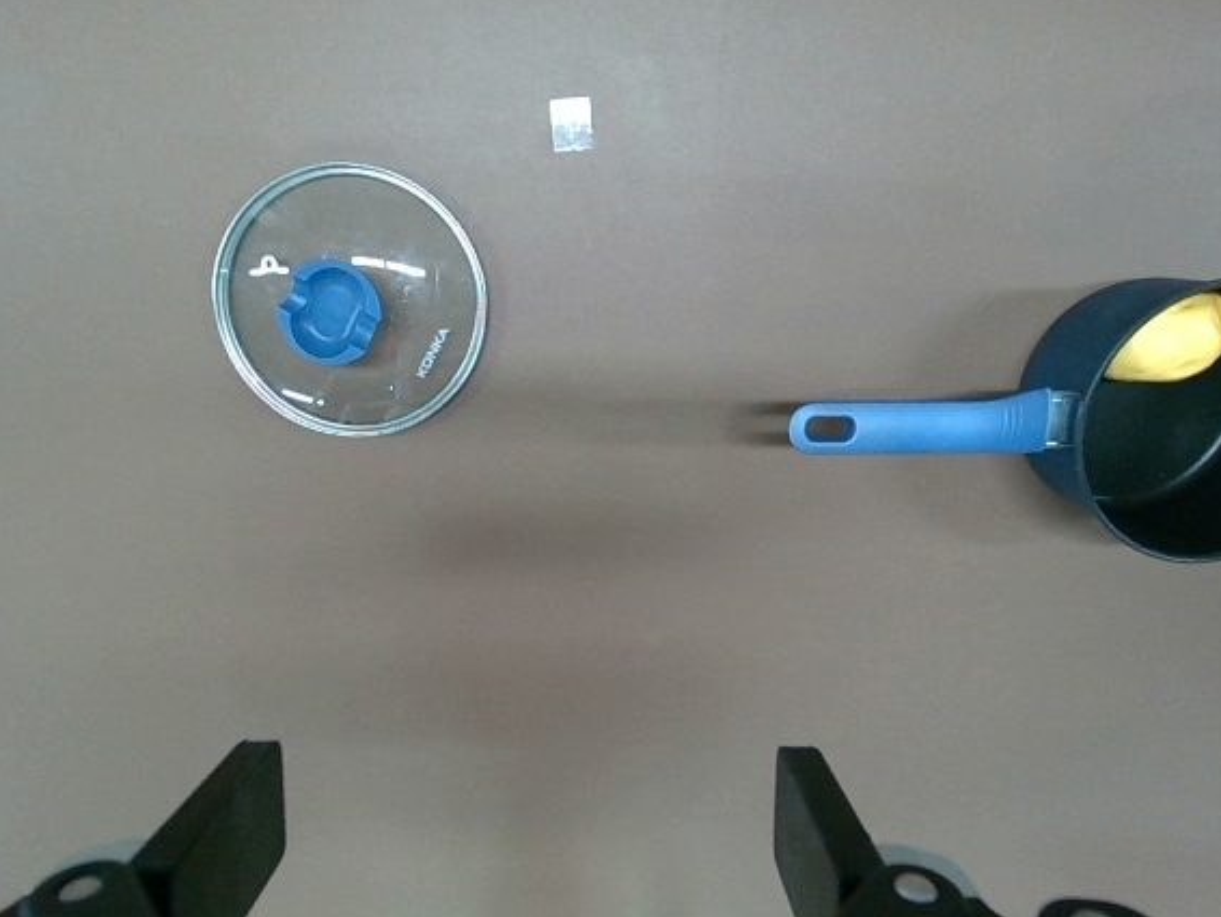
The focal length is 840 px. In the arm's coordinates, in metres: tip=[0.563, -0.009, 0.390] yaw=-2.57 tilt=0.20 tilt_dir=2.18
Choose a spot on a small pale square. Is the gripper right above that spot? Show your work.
Small pale square: pixel (574, 124)
Where the gripper would land: (566, 367)
Error right in the picture ≈ 0.008 m
Error up in the picture ≈ 0.149 m
Picture right, in the arm's axes = (cos(yaw), sin(yaw)) = (cos(-2.57), sin(-2.57)) = (-0.841, -0.541)
Picture up, in the arm's axes = (-sin(yaw), cos(yaw)) = (0.541, -0.841)
Move = error right × picture right + error up × picture up = 0.008 × (-0.841, -0.541) + 0.149 × (0.541, -0.841) = (0.074, -0.130) m
Target = tip + move = (0.563, -0.009) + (0.074, -0.130) = (0.637, -0.139) m
Length of the move = √(0.074² + (-0.130)²) = 0.150 m
Lined up (within 0.02 m)? 0.150 ≥ 0.02, so no
